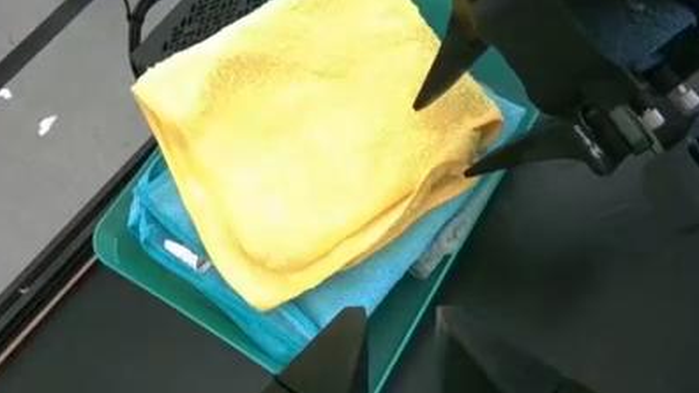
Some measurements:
Query: If you measured straight from the spot at pixel (165, 201) to the spot at pixel (653, 383) with a ruler, what would you get?
Result: 30.1 cm
Query: What is the depth value of the spot at pixel (9, 78)?
Result: 154.6 cm
Query: From where this photo was taken, how far away is the teal tray at (398, 337)?
Result: 34.4 cm
